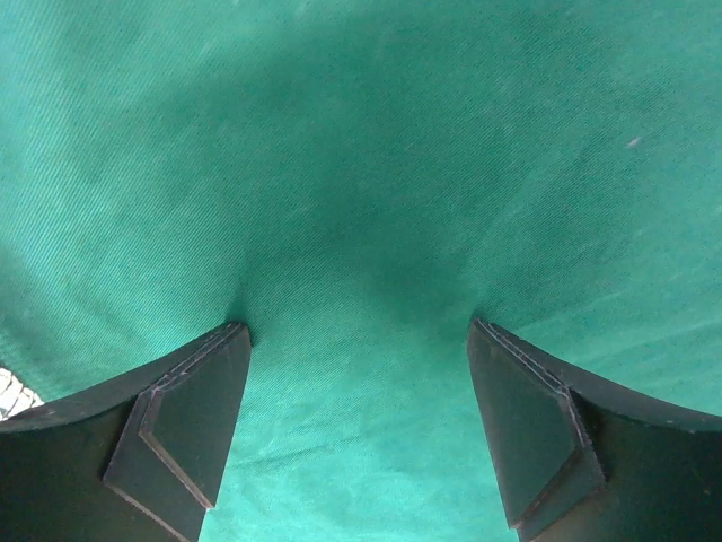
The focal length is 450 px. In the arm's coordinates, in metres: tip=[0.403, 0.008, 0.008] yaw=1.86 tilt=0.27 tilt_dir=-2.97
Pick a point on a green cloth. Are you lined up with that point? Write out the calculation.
Green cloth: pixel (350, 177)
Where the gripper would land: (349, 325)
Offset right in the picture ≈ 0.000 m
Offset up in the picture ≈ 0.053 m
Picture right, in the arm's axes = (cos(yaw), sin(yaw)) = (cos(1.86), sin(1.86)) = (-0.285, 0.958)
Picture up, in the arm's axes = (-sin(yaw), cos(yaw)) = (-0.958, -0.285)
Move = offset right × picture right + offset up × picture up = 0.000 × (-0.285, 0.958) + 0.053 × (-0.958, -0.285) = (-0.051, -0.015) m
New position = tip + move = (0.403, 0.008) + (-0.051, -0.015) = (0.352, -0.007) m
Length of the move = √((-0.051)² + (-0.015)²) = 0.053 m
Lined up (within 0.02 m)? 0.053 ≥ 0.02, so no
